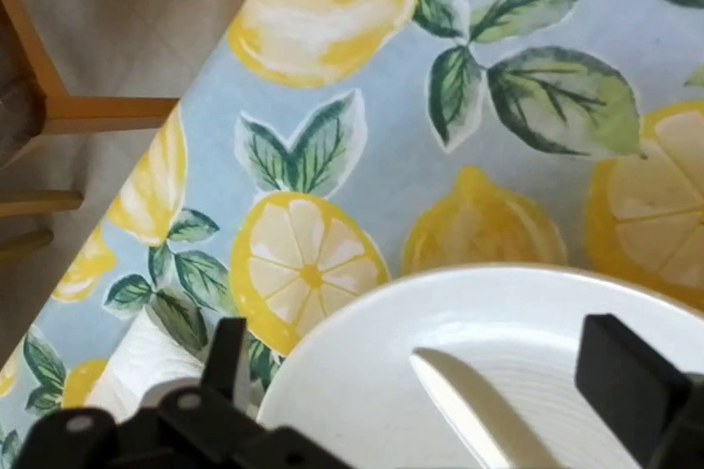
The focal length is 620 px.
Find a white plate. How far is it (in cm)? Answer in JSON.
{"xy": [497, 315], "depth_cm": 21.2}
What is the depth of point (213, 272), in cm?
29.3
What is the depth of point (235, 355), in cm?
13.5
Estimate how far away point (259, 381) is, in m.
0.29
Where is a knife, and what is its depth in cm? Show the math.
Position in the image: (501, 441)
Endpoints: (457, 436), (502, 398)
Apparent size = sqrt((502 - 457)^2 + (436 - 398)^2) = 59 px
Physical size ≈ 2.2 cm
Distance from the camera = focal length * physical size / apparent size = 620 * 2.2 / 59 = 23.1 cm
